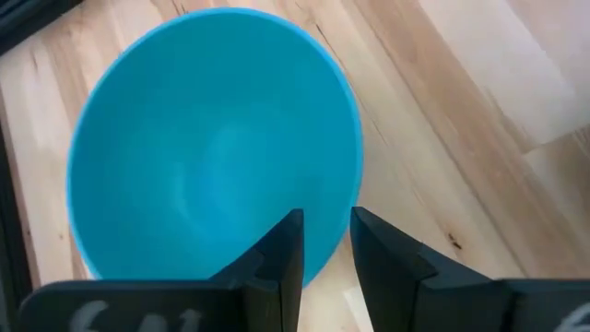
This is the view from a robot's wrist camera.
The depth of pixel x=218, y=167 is 20.0 cm.
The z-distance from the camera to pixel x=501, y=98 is 17.8 cm.
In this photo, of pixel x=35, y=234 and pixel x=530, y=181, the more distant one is pixel x=35, y=234.
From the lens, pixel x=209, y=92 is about 18.2 cm away.
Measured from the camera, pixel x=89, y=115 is 15.8 cm away.
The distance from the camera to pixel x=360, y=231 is 9.0 cm.
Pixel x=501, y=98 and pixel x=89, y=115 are 23.5 cm apart.
